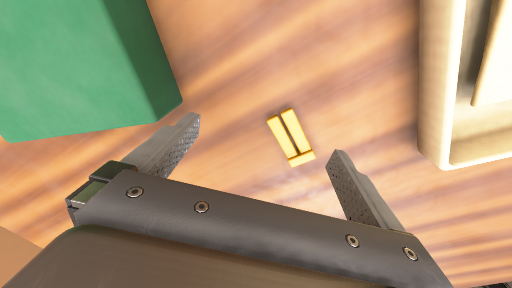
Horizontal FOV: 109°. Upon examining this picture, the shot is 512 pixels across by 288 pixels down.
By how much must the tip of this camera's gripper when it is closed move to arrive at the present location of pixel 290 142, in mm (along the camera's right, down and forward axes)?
(29, 0, 46)

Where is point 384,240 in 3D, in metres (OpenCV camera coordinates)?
(0.045, 0.034, 0.064)

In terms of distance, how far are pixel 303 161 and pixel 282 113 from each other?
61 mm

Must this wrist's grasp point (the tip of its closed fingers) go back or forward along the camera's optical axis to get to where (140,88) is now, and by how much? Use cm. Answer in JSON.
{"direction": "back", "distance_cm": 2.0}

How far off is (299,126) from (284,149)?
1.23 inches

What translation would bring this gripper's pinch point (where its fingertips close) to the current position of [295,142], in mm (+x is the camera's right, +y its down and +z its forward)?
(34, 0, 47)

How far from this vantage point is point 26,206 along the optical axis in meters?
0.300

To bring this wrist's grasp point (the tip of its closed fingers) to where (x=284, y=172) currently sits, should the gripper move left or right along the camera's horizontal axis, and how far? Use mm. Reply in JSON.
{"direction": "right", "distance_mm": 27}

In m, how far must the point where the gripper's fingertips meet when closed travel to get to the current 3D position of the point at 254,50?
0.083

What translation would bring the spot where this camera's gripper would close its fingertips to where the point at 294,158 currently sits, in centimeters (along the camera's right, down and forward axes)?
(3.4, 1.8, 5.2)

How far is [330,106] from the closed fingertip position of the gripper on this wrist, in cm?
8.2

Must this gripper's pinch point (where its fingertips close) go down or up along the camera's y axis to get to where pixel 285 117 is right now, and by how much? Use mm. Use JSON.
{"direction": "up", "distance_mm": 25}

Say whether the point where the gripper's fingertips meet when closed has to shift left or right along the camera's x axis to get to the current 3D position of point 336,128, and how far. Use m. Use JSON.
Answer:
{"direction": "right", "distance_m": 0.077}

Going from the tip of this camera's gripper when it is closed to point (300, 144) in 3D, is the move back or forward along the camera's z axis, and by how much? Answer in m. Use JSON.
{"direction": "forward", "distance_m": 0.047}

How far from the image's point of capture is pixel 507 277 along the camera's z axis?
310 millimetres

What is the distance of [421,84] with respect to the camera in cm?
16.1

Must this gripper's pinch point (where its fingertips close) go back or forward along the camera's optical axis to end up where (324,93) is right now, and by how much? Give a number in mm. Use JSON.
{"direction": "forward", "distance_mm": 26}

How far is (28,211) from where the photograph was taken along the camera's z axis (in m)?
0.307

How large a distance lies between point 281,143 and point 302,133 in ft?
0.081

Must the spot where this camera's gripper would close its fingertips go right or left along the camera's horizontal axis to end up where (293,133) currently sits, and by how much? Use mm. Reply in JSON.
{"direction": "right", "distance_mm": 31}
